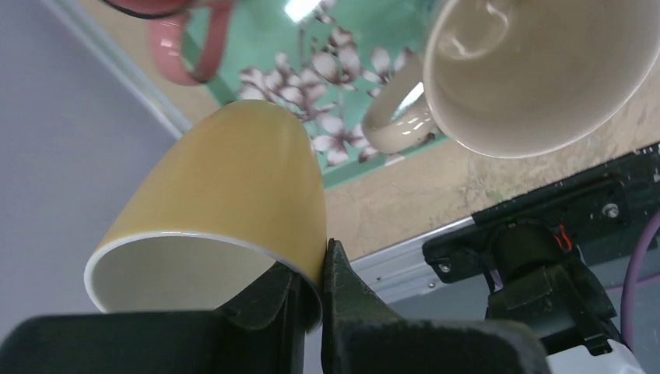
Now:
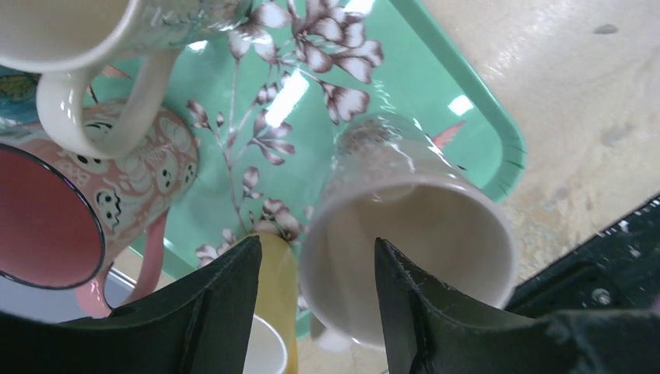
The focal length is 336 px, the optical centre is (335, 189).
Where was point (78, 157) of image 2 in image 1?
out of view
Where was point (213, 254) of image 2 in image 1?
[258, 80]
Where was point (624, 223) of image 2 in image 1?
out of view
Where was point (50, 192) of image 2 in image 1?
out of view
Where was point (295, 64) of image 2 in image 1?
out of view
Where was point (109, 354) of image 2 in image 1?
on the gripper
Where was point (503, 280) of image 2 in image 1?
[636, 89]
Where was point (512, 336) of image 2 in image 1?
on the gripper
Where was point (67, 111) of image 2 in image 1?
out of view
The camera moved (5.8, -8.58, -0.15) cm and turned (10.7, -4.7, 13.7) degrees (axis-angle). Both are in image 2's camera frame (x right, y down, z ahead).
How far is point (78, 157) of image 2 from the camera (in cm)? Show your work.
In image 1: out of view, so can't triangulate
Depth ≈ 16.4 cm
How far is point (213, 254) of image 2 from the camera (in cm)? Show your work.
In image 1: (258, 80)
Lens distortion: small
Without the rotation = (258, 80) rotated by (-10.7, 4.7, -13.7) degrees = (274, 164)
Parallax in y = 164 - 254 = -90 px
Pixels from centre = 164 - 189 = -25 px
Depth = (focal length · move down - pixels from centre · move ahead) / parallax = (336 · (-8.58) - (-25) · (-0.15)) / (-90) = (-2882.88 - 3.75) / (-90) = -2886.63 / (-90) = 32.1 cm
